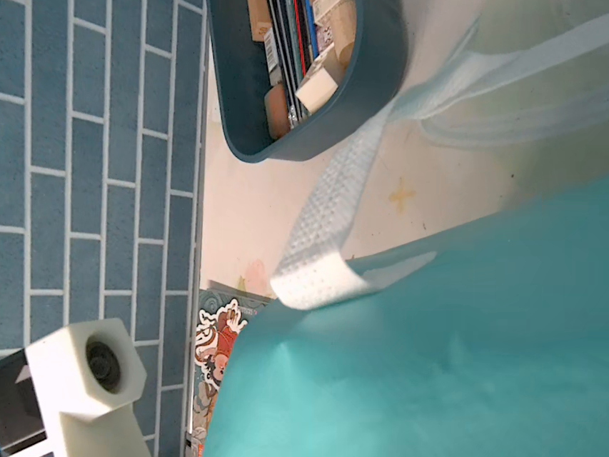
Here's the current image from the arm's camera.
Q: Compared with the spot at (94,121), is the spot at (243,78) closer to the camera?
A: Yes
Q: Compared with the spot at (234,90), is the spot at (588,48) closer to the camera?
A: Yes
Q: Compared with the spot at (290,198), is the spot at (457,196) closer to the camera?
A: Yes
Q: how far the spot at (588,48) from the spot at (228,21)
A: About 0.308 meters
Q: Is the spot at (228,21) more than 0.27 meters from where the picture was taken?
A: Yes
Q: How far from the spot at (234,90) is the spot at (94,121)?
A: About 0.214 meters
